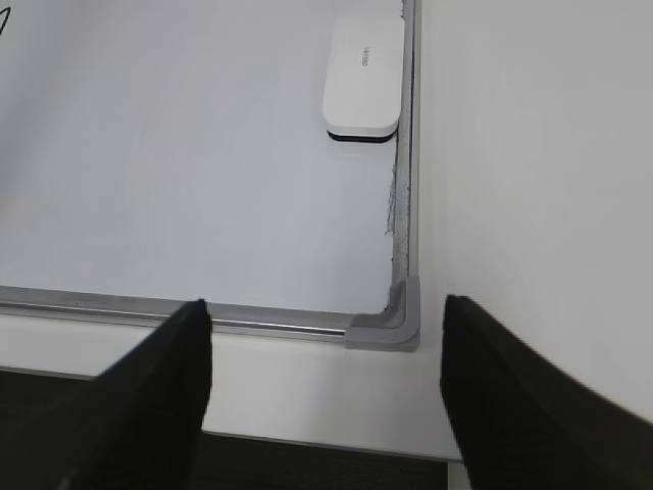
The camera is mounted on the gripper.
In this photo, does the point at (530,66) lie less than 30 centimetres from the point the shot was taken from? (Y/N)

N

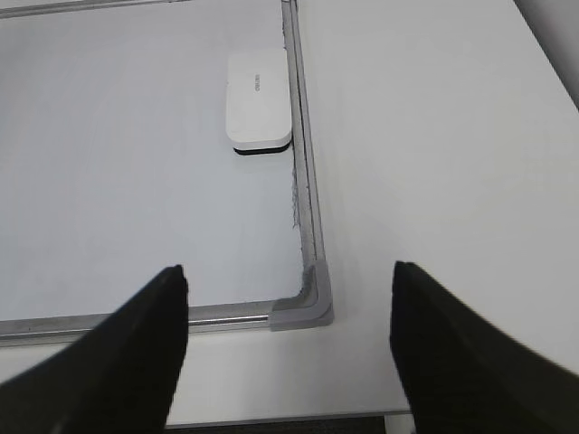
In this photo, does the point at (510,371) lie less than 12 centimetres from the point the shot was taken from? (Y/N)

Y

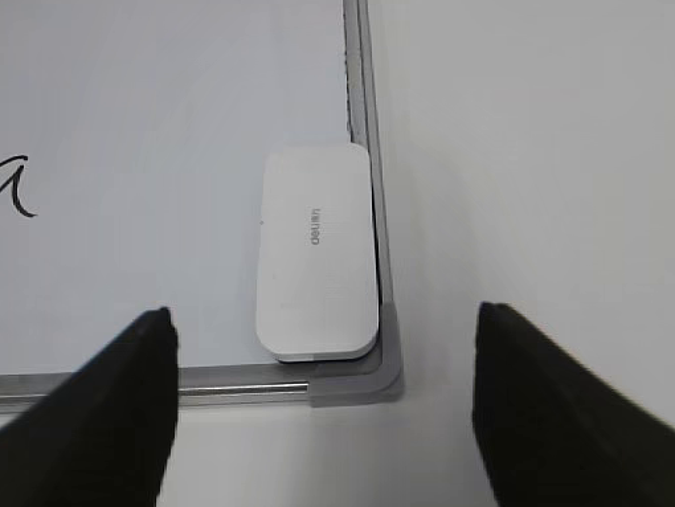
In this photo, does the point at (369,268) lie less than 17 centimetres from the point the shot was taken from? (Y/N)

N

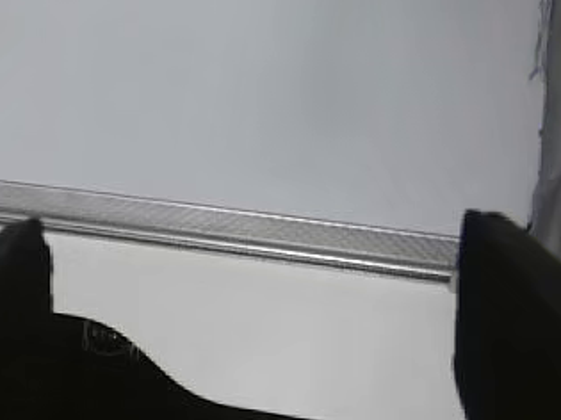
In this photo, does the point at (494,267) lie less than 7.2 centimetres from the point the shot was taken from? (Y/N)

N

